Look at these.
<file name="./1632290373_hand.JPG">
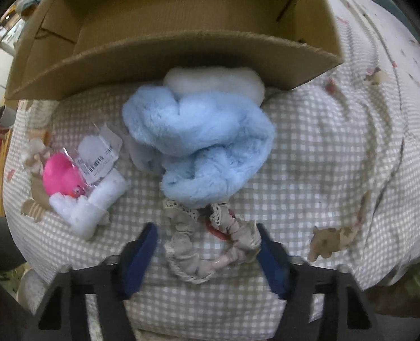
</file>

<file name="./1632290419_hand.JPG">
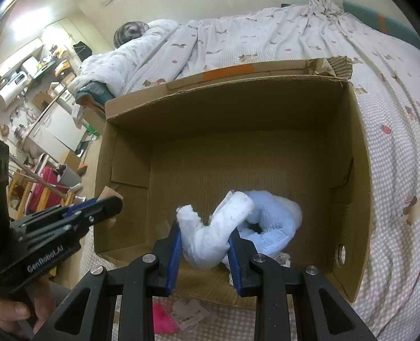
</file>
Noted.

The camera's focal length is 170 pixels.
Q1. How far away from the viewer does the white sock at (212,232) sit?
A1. ~4 inches

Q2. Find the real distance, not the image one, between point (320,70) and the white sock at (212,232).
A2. ~9 inches

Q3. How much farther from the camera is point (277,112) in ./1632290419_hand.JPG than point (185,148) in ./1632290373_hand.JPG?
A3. 4 inches

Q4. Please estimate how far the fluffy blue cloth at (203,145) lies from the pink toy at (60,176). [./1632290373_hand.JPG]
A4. ~5 inches

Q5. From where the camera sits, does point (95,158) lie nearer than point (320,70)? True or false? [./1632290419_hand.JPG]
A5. False

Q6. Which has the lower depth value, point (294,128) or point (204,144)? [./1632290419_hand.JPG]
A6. Point (294,128)

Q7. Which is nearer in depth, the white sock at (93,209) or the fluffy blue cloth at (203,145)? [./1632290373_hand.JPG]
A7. The fluffy blue cloth

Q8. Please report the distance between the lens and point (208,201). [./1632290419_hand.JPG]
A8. ~9 inches

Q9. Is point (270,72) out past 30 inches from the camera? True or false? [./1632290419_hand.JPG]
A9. False

